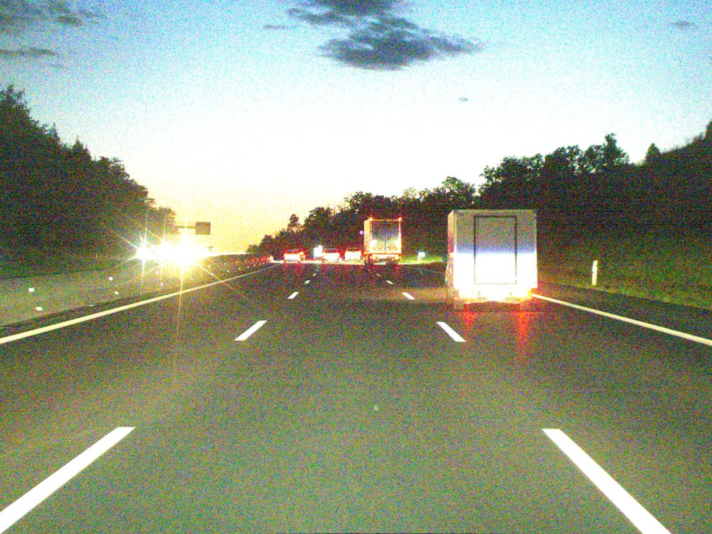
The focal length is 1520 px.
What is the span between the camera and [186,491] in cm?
948

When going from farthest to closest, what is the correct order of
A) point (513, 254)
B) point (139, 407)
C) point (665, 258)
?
point (665, 258) > point (513, 254) > point (139, 407)

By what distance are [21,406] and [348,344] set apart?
9.42 meters

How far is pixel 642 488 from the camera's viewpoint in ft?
31.8

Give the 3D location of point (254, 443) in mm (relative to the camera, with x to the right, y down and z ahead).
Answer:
(-770, 1338, 11623)

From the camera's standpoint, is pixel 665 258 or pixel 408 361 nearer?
pixel 408 361

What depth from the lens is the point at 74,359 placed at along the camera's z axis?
783 inches

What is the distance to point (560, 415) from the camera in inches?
530

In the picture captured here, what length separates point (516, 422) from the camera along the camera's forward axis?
43.4 ft

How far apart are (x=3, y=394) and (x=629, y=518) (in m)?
8.50

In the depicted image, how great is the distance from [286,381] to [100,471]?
665cm

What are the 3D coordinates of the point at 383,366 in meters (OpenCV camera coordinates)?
(0.34, 1.23, 19.05)

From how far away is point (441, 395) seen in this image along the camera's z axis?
15429mm

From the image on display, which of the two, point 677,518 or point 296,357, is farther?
point 296,357

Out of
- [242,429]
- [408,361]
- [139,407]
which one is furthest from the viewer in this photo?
[408,361]

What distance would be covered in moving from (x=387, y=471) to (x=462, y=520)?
5.63ft

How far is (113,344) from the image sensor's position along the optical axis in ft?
74.9

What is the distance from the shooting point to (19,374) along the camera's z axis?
697 inches

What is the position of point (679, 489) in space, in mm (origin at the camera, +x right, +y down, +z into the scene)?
(2046, 1395, 9616)

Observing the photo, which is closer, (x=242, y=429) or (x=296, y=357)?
(x=242, y=429)

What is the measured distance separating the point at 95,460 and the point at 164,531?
8.94ft

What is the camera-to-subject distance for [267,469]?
10.4m

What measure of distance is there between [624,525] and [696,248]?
56.0 meters
